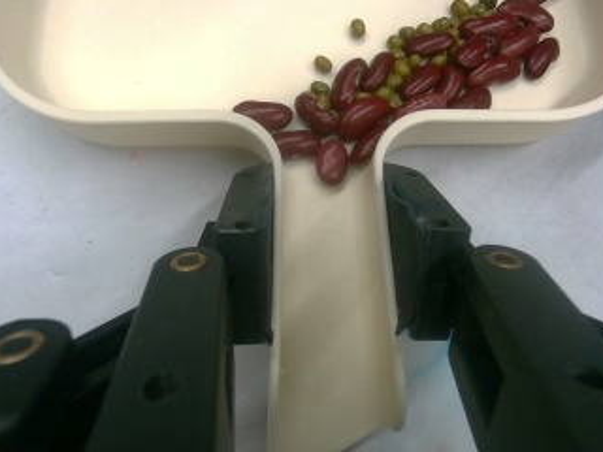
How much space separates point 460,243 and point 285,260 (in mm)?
47

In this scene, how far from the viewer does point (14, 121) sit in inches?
4.64

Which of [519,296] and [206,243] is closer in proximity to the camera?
[519,296]

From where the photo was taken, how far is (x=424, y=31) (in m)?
0.112

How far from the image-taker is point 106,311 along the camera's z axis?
105 mm

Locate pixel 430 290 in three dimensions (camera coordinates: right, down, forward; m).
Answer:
(0.020, 0.010, 0.062)

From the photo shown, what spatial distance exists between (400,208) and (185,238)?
0.205ft

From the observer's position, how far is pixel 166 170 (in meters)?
0.115

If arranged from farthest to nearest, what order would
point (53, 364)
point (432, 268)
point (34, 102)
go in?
point (34, 102)
point (432, 268)
point (53, 364)

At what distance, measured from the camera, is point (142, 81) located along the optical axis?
0.111m

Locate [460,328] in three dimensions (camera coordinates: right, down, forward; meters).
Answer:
(0.024, 0.015, 0.061)

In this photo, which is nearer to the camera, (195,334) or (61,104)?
(195,334)

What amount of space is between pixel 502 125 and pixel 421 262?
0.169 ft

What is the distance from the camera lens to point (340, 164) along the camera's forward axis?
0.326 ft

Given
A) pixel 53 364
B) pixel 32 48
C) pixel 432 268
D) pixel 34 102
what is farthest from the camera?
pixel 32 48

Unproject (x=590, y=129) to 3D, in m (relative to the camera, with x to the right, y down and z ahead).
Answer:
(0.087, -0.029, 0.121)

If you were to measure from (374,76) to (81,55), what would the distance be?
80 mm

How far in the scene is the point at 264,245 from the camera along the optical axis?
61 mm

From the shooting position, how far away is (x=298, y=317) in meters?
0.094

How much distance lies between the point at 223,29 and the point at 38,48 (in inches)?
1.96

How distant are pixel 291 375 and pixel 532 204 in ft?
0.269

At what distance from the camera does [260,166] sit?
86 millimetres

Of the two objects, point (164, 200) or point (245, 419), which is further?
point (164, 200)
